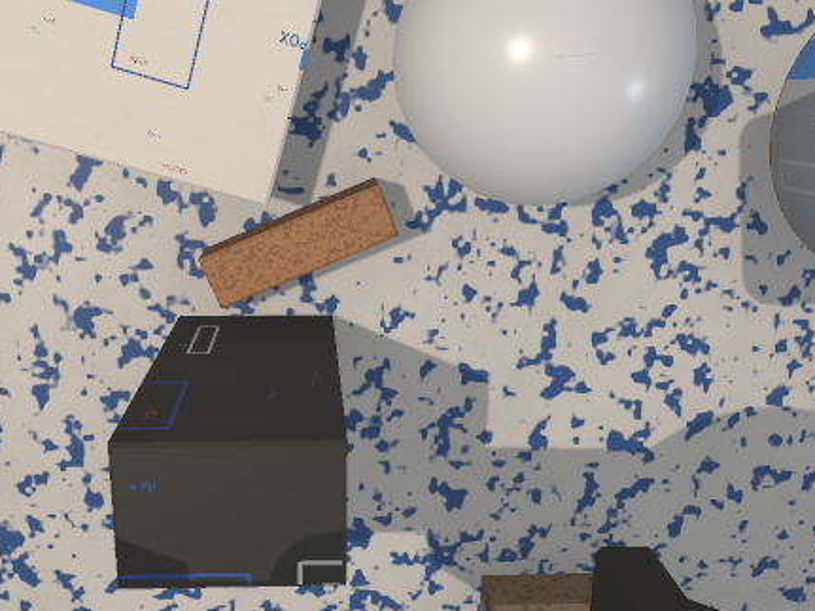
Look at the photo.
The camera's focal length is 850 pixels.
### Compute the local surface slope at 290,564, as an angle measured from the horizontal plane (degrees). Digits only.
0

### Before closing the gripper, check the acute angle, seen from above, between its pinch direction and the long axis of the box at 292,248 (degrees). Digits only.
23

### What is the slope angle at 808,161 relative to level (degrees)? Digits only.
90

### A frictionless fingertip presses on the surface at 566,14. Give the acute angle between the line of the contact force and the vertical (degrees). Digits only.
11

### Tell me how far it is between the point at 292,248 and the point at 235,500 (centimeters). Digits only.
8.1

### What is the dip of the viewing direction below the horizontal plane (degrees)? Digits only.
74

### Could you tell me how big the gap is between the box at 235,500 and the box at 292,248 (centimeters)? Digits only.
0.6

